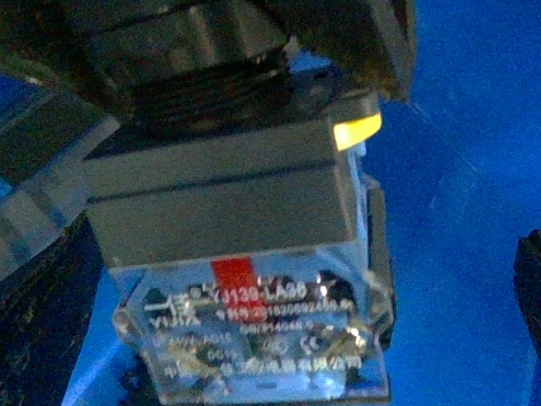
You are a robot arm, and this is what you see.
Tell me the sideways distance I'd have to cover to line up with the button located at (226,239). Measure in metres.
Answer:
0.013 left
